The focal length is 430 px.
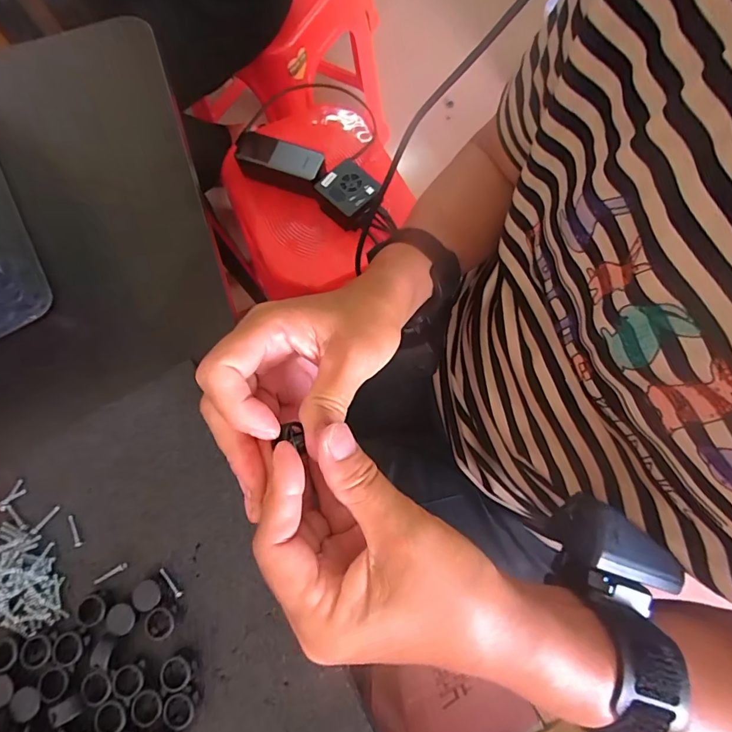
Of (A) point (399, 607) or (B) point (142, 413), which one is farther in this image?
(B) point (142, 413)

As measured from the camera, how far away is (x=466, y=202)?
333 mm

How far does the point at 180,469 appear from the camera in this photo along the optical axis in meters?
0.29

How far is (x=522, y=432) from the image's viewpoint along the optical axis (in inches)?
12.13

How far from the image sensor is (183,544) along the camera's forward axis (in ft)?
0.92

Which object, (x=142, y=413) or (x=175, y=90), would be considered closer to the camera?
(x=142, y=413)

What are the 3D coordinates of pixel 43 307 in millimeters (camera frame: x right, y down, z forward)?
(-239, -45, 318)

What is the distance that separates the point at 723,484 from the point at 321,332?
20.3cm

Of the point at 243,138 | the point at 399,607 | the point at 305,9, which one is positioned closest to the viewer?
the point at 399,607

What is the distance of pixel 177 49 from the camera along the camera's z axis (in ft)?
2.01

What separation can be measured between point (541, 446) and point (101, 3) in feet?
2.22

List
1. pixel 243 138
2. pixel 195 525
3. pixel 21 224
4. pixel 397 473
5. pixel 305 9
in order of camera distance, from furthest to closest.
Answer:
pixel 305 9, pixel 243 138, pixel 397 473, pixel 21 224, pixel 195 525

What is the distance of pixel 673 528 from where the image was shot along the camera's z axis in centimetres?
24.2

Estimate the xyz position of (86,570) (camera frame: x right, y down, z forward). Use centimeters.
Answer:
(-17.2, 12.4, 27.9)

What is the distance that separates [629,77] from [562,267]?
10.2cm

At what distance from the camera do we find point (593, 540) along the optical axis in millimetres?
215

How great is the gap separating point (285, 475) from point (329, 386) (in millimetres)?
47

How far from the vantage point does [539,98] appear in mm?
256

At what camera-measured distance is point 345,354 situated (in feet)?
0.70

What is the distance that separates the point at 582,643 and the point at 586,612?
0.079 ft

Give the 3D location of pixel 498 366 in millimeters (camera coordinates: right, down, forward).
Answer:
(100, -1, 322)

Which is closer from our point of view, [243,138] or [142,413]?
[142,413]

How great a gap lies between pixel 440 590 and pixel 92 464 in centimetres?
23.8
